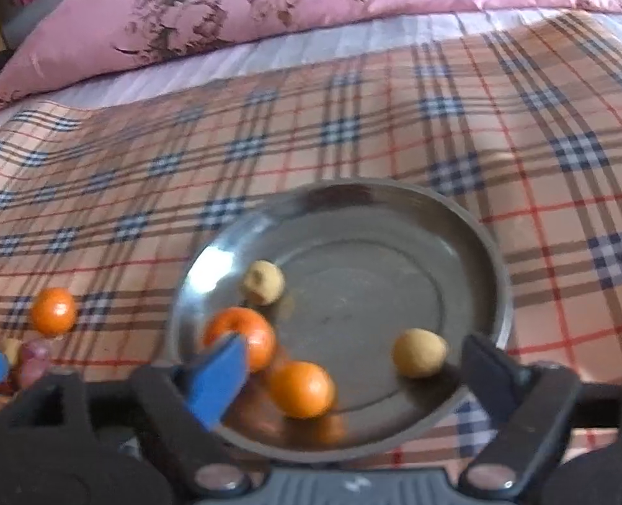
Seen from the camera, point 404,26 lies at a depth of 68 cm.
Comparing point 97,175 with point 126,394, the object at greater depth is point 97,175.
In camera coordinates, point 56,42 has a depth of 80 cm.
Straight-line distance, point 279,390 to point 97,175: 42 cm.
